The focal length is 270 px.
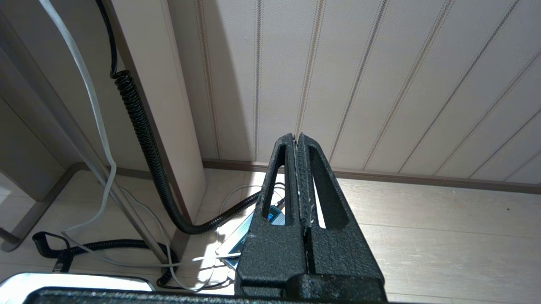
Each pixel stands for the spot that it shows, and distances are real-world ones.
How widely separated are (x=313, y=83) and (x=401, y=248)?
1.685 ft

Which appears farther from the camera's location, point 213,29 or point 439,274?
point 439,274

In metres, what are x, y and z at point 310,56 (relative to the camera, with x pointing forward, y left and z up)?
(0.607, -0.088, 0.212)

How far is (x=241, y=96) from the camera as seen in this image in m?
0.716

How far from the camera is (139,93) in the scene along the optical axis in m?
0.421

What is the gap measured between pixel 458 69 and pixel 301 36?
34.5 centimetres

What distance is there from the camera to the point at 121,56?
0.370 metres

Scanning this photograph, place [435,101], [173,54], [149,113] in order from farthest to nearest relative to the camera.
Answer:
1. [435,101]
2. [173,54]
3. [149,113]

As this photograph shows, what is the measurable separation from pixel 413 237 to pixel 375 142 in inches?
11.44

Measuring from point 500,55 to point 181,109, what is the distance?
26.64 inches

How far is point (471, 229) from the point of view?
79.2cm

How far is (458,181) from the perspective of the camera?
869 millimetres

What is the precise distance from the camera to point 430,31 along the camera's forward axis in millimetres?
529

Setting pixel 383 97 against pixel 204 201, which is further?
pixel 204 201

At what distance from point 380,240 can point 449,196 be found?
29.5 centimetres

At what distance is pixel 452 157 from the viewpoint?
0.783m

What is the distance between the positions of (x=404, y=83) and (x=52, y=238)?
0.994 m

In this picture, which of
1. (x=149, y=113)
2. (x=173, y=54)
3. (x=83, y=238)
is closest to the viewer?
(x=149, y=113)

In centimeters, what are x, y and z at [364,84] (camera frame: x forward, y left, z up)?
(64.1, -22.1, 15.9)

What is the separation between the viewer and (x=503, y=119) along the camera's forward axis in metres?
0.661

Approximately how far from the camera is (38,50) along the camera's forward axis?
59.8 cm

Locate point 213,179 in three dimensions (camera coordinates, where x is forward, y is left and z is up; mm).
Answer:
(918, 193, -91)

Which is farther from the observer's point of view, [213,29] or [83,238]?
[83,238]
